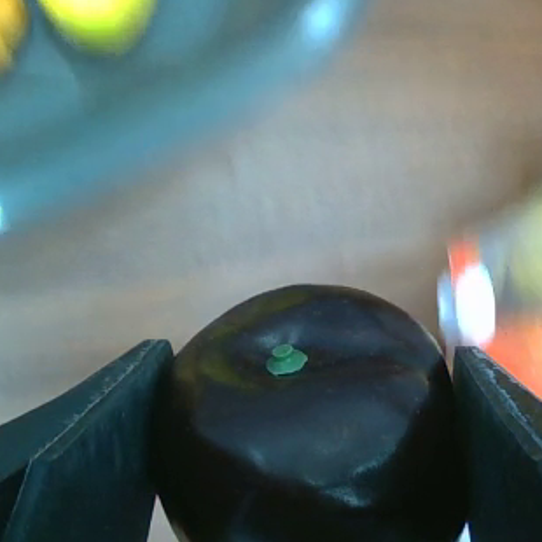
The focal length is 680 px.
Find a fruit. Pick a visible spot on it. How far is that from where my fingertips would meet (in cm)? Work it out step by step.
Where the fingertips would meet: pixel (312, 359), depth: about 14.8 cm
Fruit: pixel (310, 458), depth: about 10.9 cm
Forward = object depth - fingertip depth = 10.9 - 14.8 = -3.9 cm
Right of the fingertips: about 0.2 cm
Down from the fingertips: about 0.9 cm
Distance = sqrt(forward^2 + right^2 + down^2) = sqrt((-3.9)^2 + 0.2^2 + 0.9^2) = 4.0 cm
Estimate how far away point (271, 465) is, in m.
0.108
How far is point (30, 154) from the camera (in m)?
0.259
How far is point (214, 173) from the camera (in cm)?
28.5
